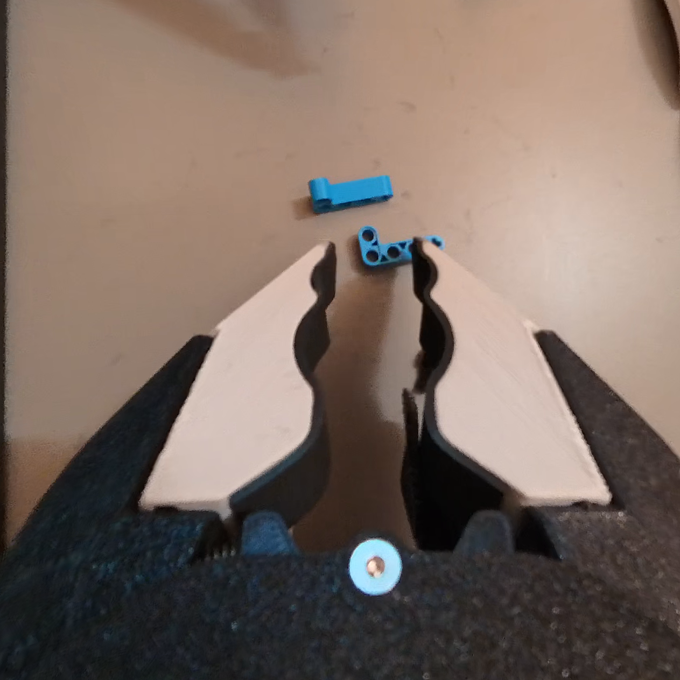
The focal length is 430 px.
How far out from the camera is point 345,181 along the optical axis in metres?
0.166

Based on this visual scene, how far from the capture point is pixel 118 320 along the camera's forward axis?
16.5 centimetres

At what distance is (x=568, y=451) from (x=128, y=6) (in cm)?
21.7

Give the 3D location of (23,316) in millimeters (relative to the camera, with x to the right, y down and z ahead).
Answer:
(-109, -10, 164)

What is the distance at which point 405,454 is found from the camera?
164 millimetres

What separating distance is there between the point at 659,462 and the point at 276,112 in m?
0.167

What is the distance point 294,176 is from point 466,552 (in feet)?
0.479

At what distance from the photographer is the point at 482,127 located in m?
0.167

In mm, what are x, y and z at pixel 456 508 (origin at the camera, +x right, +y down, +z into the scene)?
(21, 28, 76)

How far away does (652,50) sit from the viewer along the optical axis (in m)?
0.167

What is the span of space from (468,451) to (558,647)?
2.7cm

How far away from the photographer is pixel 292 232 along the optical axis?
0.166 meters

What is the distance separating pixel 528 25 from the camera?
16.8 centimetres

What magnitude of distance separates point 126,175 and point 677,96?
0.767ft

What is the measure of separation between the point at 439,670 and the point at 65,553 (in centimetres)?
4.9

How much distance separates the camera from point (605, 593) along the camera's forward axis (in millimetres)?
50

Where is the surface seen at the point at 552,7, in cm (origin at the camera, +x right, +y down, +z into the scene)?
(9.5, -14.8, 16.8)

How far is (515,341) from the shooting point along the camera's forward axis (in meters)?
0.089
